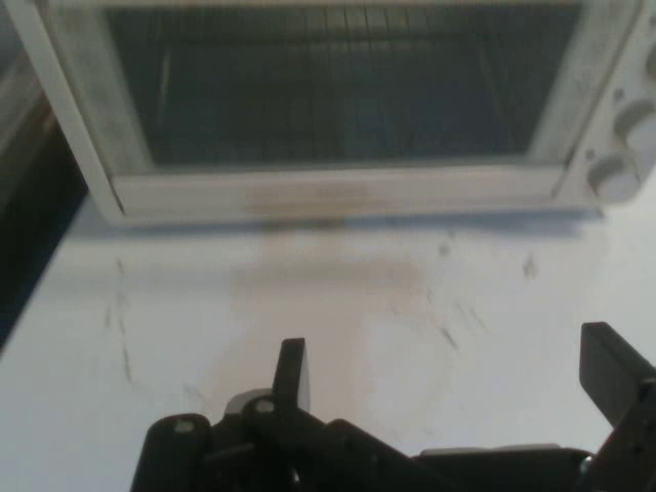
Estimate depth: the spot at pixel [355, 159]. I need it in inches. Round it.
The range from the camera to the spot at pixel [355, 159] is 21 inches.
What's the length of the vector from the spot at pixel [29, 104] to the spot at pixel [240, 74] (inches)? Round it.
The segment joining the spot at pixel [29, 104] and the spot at pixel [240, 74] has a length of 16 inches.
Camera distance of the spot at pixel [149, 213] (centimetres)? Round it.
The spot at pixel [149, 213] has a depth from the camera of 56 centimetres.
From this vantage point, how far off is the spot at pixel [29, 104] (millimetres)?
The spot at pixel [29, 104] appears at a camera distance of 745 millimetres.
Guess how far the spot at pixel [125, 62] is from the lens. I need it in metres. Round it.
The spot at pixel [125, 62] appears at a camera distance of 0.44 metres.
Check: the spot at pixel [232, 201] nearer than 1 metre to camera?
yep
